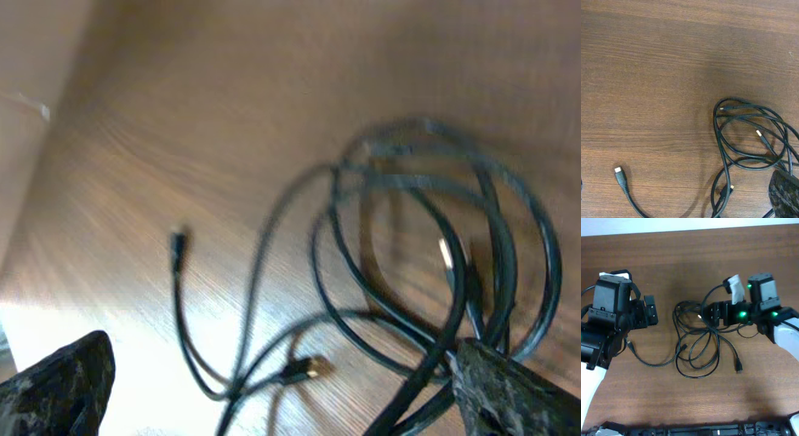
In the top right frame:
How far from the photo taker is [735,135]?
14.98 inches

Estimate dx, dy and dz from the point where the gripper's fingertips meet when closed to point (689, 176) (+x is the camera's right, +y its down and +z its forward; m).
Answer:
(0.005, 0.086, 0.254)

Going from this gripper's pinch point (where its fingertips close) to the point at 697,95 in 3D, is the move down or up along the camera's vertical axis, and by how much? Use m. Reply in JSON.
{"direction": "up", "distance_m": 0.061}

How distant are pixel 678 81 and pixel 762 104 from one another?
17.7 cm

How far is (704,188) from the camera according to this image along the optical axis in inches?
13.70

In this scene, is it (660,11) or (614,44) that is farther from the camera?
(660,11)

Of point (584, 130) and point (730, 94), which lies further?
point (730, 94)

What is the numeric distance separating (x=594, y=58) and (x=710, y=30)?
0.248m

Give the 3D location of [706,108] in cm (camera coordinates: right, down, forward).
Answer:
(3.2, -0.1, 38.4)

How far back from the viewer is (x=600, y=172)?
327 mm

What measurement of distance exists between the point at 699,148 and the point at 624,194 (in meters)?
0.152

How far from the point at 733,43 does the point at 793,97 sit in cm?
16.8

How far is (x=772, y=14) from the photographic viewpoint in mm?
465

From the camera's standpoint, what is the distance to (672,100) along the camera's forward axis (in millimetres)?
378

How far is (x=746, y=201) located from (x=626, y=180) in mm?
215

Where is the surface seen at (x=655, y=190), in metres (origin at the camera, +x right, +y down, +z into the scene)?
(-0.060, 0.140, 0.334)

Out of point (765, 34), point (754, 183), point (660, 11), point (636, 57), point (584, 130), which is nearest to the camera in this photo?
point (584, 130)

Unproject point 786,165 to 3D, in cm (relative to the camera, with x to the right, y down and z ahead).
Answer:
(18.3, 10.7, 38.2)

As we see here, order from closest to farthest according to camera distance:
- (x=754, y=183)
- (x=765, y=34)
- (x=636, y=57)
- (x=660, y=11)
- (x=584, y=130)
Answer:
(x=584, y=130), (x=754, y=183), (x=636, y=57), (x=660, y=11), (x=765, y=34)

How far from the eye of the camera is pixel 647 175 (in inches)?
13.30

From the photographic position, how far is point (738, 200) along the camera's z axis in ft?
1.156

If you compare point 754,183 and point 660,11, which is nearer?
point 754,183

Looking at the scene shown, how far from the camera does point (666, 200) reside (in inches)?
13.12

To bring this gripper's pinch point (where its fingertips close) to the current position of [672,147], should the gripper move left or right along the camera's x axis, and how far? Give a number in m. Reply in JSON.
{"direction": "left", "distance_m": 0.026}

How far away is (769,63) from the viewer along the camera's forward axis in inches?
17.00

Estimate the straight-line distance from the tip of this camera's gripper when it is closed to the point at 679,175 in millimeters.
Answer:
266

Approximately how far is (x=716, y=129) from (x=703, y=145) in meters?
0.039
